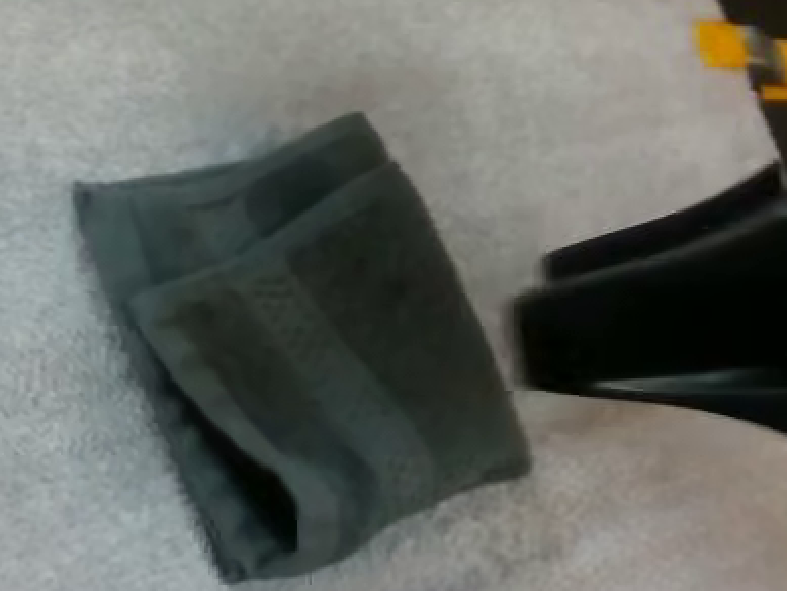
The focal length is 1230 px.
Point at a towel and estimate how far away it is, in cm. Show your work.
Position in the image: (316, 373)
Endpoints: (229, 167), (382, 526)
Size in the image = sqrt((382 - 229)^2 + (526 - 167)^2) = 390 px
Actual size: about 15.1 cm
Depth = focal length * actual size / size in the image = 1230 * 15.1 / 390 = 47.6 cm
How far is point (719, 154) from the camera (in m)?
0.669
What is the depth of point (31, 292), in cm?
42.7
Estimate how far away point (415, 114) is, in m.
0.551
